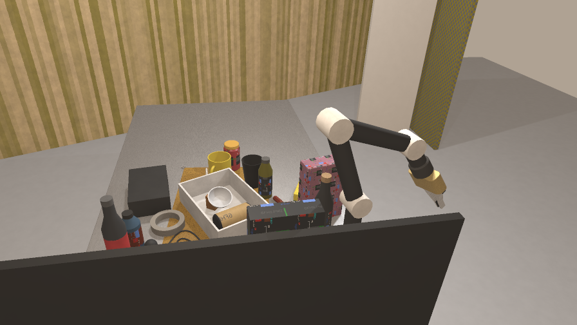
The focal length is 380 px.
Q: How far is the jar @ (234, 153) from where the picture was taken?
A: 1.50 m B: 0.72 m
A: A: 1.50 m
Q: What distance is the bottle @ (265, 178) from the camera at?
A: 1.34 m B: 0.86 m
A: A: 1.34 m
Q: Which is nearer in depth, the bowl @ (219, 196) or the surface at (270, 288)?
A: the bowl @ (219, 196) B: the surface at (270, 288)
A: B: the surface at (270, 288)
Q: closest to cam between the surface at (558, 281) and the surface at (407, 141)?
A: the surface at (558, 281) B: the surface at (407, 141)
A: B: the surface at (407, 141)
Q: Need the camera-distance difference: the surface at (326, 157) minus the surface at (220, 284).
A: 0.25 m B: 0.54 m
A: B: 0.54 m
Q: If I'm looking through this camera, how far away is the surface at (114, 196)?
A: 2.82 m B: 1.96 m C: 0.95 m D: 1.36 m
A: D: 1.36 m
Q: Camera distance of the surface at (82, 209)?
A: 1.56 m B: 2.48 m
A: B: 2.48 m
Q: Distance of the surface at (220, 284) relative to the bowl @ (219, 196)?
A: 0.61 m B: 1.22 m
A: A: 0.61 m
